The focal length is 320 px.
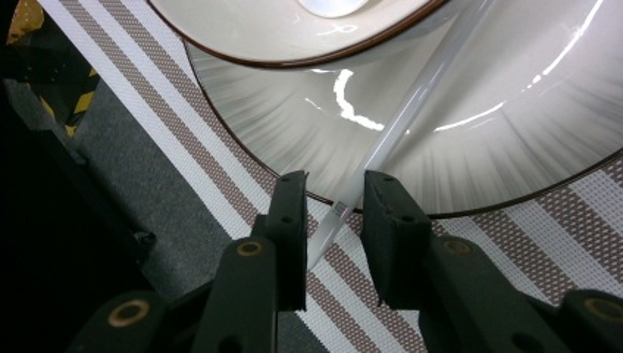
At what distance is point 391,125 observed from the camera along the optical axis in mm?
130

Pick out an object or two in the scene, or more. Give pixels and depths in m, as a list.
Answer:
- placemat (515, 243): 0.131 m
- white chopstick (410, 111): 0.126 m
- bowl (294, 28): 0.118 m
- plate (515, 133): 0.111 m

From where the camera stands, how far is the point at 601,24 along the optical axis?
3.95 inches

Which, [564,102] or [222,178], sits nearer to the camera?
[564,102]

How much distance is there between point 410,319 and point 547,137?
4.04 inches

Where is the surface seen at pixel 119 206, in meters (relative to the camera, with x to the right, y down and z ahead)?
(-0.732, 0.114, 1.210)

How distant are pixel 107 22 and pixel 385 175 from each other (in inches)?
8.04

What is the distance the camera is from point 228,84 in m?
0.14

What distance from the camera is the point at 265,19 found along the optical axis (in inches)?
4.51

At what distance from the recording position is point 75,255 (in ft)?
3.31

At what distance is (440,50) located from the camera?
0.12 metres

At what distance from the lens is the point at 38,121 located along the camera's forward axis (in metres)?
1.32

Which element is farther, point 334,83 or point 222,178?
point 222,178

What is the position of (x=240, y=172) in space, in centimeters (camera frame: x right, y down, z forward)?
(-4.0, -0.2, 17.9)

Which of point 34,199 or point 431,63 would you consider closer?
point 431,63

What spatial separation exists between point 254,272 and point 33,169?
1395 millimetres

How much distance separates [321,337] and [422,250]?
131 millimetres

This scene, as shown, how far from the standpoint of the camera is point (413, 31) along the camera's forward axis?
6.6cm
